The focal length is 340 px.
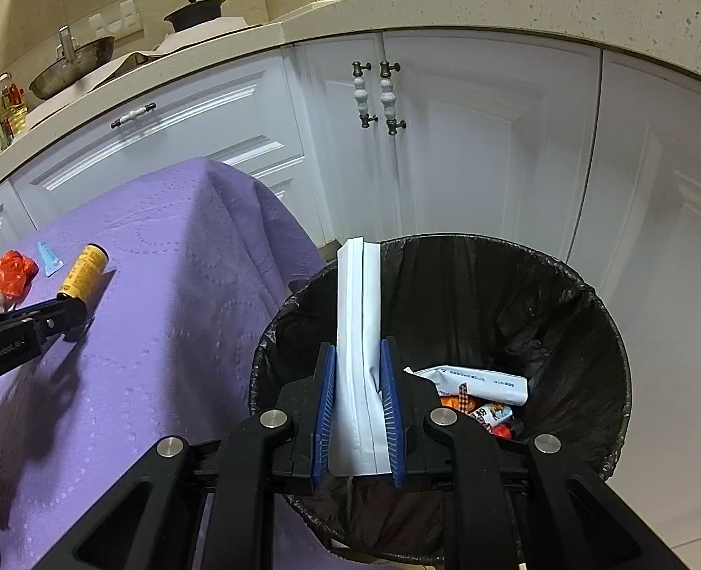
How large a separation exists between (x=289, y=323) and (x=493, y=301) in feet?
0.63

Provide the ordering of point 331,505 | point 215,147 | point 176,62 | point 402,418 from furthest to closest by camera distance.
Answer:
point 215,147 > point 176,62 > point 331,505 > point 402,418

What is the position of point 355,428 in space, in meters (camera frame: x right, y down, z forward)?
(0.001, 0.046, 0.102)

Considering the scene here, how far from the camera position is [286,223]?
1.790 feet

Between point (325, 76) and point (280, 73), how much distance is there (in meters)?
0.18

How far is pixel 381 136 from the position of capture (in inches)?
21.54

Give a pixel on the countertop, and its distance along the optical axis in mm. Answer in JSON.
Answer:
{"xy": [519, 1], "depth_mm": 181}

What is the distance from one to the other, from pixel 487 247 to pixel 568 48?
0.666 ft

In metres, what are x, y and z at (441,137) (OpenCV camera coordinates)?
(0.122, -0.198, 0.419)

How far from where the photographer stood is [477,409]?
31.3 centimetres

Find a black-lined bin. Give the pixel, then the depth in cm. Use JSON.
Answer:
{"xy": [574, 318], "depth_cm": 23.4}

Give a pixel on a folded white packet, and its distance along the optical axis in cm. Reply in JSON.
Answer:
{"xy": [358, 296], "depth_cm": 12.9}

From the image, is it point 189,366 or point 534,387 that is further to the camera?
point 534,387

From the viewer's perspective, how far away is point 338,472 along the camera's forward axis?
0.10 meters

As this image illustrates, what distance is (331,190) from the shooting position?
0.92 meters

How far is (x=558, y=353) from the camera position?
10.15 inches

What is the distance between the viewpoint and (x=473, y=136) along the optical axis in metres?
0.36

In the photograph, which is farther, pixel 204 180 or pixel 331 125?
pixel 331 125

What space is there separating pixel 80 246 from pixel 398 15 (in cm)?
45.3

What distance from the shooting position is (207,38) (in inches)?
24.80
